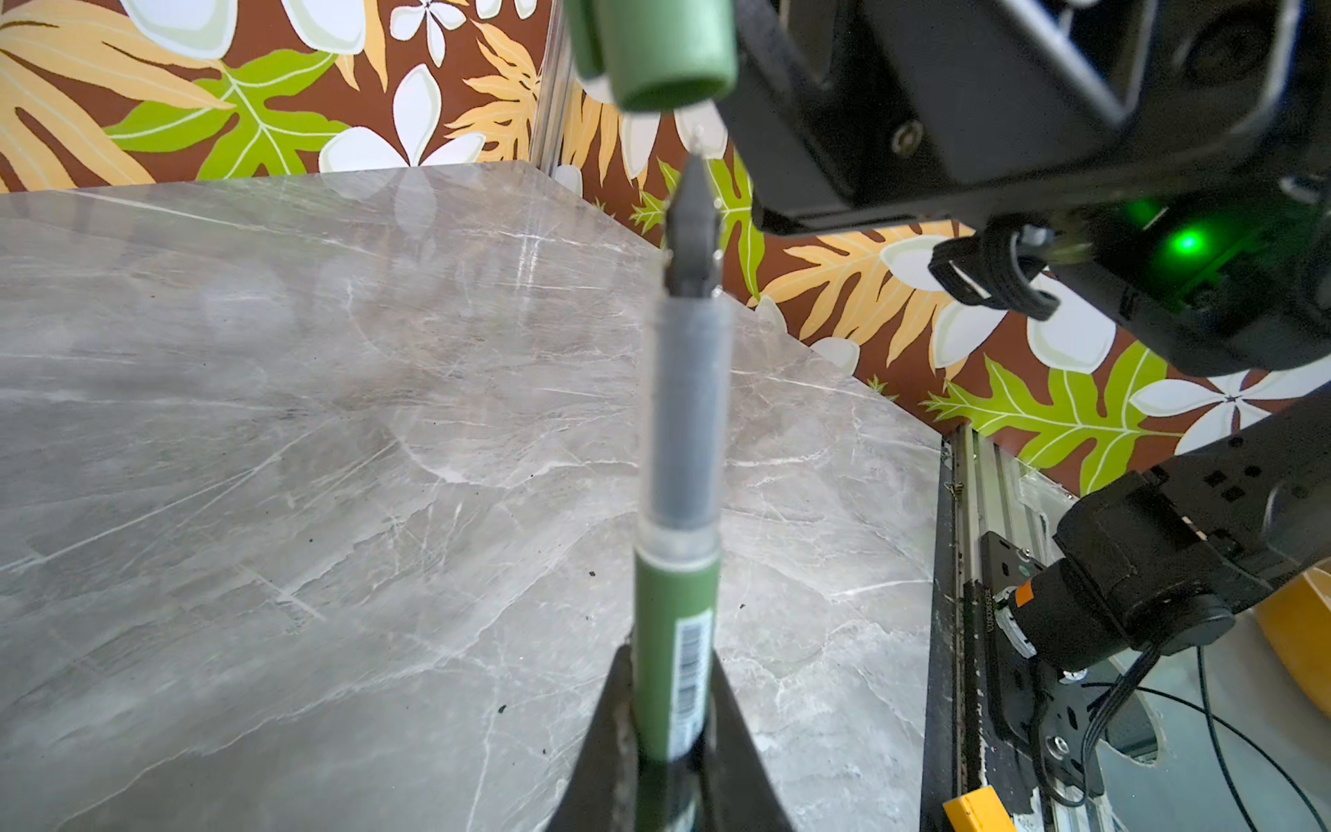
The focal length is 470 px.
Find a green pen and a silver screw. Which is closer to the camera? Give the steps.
Green pen: pixel (663, 695), depth ≈ 6.5 cm
Silver screw: pixel (908, 136), depth ≈ 8.6 cm
Depths: 6.5 < 8.6
Closer: green pen
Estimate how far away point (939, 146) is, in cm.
7.2
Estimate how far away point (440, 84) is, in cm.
56.0
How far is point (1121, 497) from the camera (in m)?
0.312
